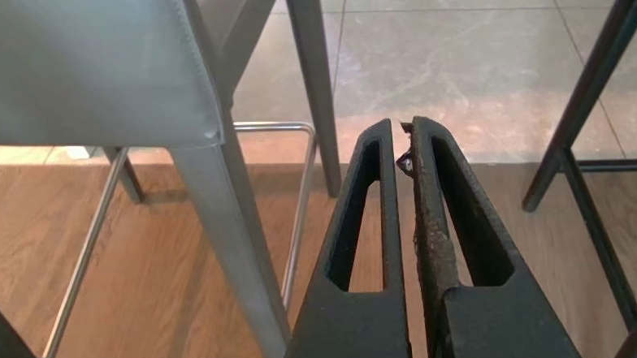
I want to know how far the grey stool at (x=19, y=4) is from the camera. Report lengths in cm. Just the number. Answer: 27.4
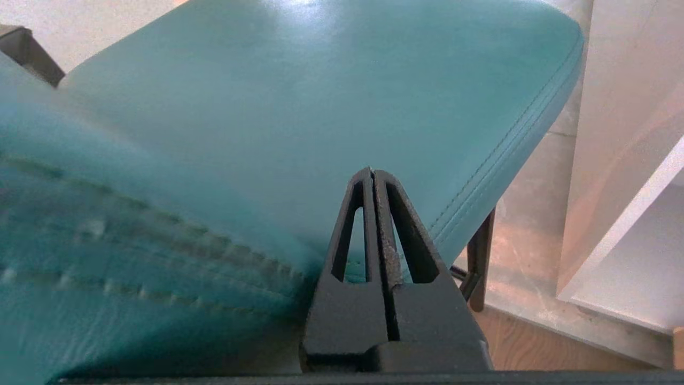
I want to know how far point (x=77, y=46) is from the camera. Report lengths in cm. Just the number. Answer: 103.3
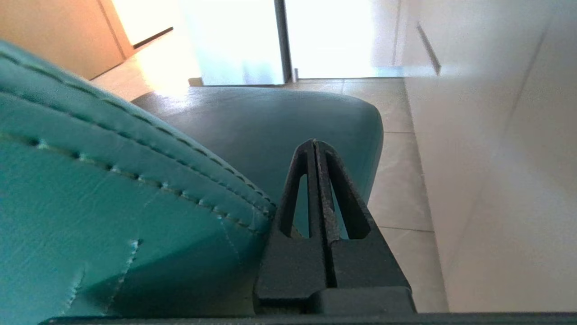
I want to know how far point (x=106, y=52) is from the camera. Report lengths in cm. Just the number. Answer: 229.7
